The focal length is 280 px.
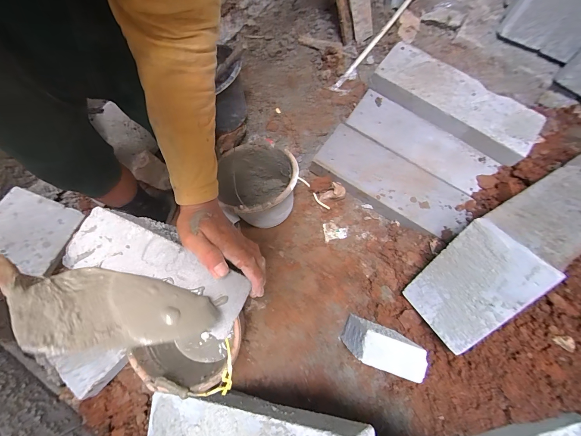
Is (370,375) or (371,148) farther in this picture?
(371,148)

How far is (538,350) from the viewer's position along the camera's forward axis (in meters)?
0.670

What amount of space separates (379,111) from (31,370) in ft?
4.615

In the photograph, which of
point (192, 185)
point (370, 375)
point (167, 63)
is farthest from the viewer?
point (370, 375)

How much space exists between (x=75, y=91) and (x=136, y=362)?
22.65 inches

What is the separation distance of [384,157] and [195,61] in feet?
2.719

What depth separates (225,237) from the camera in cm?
32.5

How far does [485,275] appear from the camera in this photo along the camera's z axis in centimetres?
67.6

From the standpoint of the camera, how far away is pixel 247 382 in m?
0.772

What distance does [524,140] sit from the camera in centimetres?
97.8

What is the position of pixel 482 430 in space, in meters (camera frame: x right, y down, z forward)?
(0.511, 0.565, 0.742)

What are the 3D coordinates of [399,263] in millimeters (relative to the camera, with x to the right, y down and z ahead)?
(351, 148, 896)

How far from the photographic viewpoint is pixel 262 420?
0.508m

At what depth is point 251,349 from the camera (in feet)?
2.596

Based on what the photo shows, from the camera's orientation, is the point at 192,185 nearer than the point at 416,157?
Yes

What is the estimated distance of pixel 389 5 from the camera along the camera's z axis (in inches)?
52.61

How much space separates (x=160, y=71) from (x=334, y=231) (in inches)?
29.51

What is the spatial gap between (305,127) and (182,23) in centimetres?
92.6

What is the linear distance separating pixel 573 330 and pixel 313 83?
117.4 cm

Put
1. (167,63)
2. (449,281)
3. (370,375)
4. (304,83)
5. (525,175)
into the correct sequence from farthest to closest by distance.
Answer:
1. (304,83)
2. (525,175)
3. (370,375)
4. (449,281)
5. (167,63)

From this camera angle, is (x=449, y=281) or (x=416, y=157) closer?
(x=449, y=281)

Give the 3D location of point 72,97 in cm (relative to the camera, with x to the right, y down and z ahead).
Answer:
(-36.0, -20.0, 46.1)

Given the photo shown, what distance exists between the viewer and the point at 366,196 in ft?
3.136
